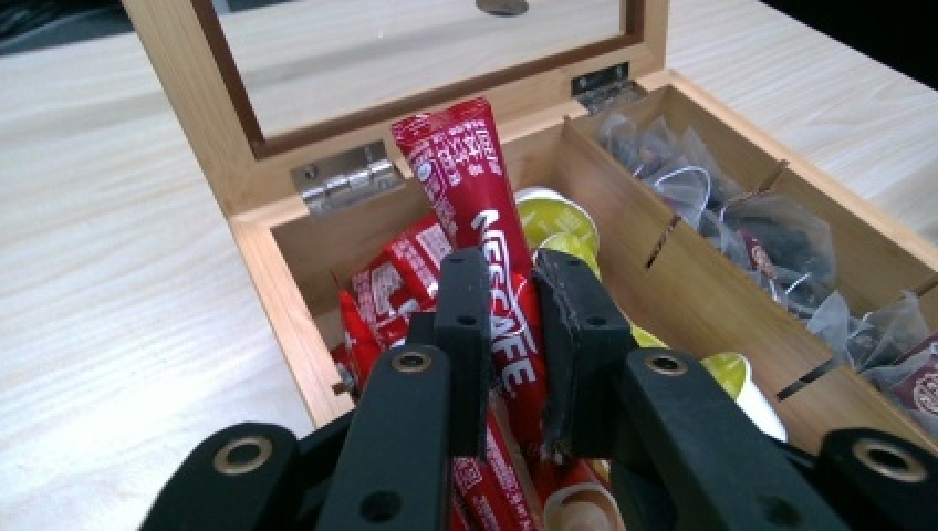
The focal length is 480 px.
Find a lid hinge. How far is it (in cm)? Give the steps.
Pixel: (346, 180)
Edge pixels: (301, 195), (390, 162)
Size in the image = √((390 − 301)² + (195 − 162)²) = 95 px
Actual size ≈ 3.8 cm
Depth = focal length × actual size / size in the image = 480 × 3.8 / 95 = 19.2 cm
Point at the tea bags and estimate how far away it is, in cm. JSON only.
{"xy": [755, 233], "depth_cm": 20.3}
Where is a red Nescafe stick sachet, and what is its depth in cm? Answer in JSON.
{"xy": [487, 211], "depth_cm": 11.1}
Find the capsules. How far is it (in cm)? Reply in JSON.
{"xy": [554, 215], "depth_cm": 21.3}
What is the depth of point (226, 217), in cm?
17.5
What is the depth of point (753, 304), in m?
0.172
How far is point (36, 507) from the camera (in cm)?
17.9
